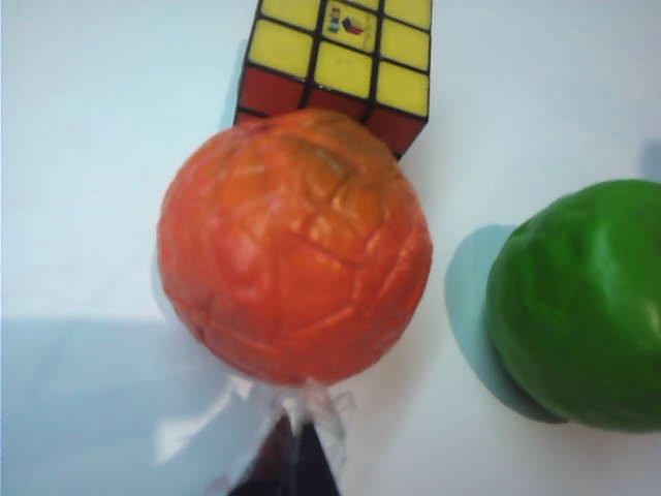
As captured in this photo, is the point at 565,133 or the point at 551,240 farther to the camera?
the point at 565,133

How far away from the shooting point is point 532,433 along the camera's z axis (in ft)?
0.58

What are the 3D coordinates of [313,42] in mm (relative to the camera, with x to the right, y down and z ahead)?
(-8, -61, 139)

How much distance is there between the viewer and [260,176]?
0.335 ft

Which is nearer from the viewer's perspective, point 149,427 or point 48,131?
point 149,427

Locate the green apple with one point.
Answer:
(584, 304)

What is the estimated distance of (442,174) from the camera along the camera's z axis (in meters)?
0.21

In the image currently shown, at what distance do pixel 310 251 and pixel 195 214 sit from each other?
1.10 inches

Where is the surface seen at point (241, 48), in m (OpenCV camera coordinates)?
(-0.043, -0.087, 0.205)

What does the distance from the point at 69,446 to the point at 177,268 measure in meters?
0.07

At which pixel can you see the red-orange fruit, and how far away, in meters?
(294, 249), 0.098 meters

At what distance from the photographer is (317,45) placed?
0.458ft

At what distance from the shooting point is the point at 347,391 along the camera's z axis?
161 millimetres

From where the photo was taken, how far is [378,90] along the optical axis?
0.14 metres

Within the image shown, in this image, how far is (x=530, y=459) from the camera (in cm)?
17.2

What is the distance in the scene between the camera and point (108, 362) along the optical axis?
142mm

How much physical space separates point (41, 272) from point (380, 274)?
0.11m

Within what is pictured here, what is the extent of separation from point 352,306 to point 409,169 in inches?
4.68

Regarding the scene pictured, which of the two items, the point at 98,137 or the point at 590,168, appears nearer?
the point at 98,137
